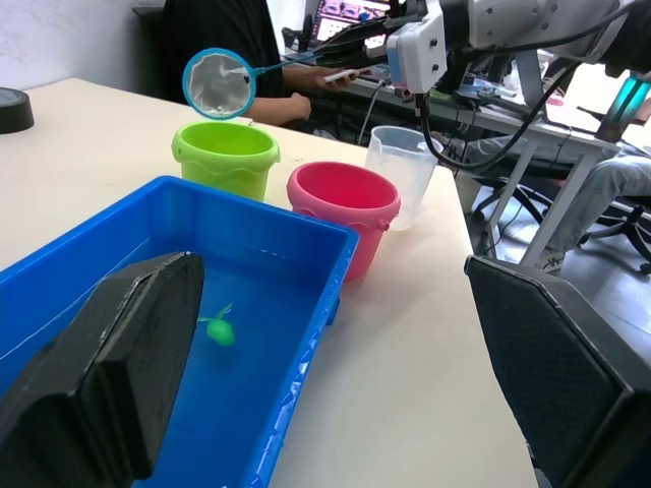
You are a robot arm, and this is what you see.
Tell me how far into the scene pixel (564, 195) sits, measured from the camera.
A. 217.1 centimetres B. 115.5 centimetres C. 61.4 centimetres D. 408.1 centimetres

B. 115.5 centimetres

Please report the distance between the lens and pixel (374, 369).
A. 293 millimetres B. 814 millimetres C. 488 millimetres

A. 293 millimetres

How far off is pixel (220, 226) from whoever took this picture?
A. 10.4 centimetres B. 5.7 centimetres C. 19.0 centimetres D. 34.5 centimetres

D. 34.5 centimetres

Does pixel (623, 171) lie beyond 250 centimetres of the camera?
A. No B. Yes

A. No

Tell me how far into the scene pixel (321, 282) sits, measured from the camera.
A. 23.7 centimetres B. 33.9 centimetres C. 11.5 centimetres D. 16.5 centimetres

B. 33.9 centimetres

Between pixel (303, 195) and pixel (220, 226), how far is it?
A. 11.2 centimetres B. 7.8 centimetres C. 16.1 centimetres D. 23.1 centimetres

B. 7.8 centimetres

